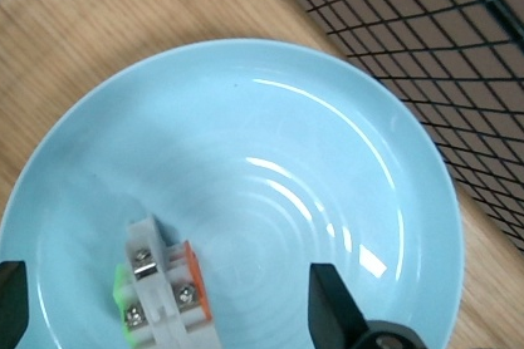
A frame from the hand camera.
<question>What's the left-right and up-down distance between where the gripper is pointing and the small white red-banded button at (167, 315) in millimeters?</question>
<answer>1mm left, 12mm down.</answer>
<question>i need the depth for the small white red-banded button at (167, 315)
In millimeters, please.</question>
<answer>Around 170mm.</answer>
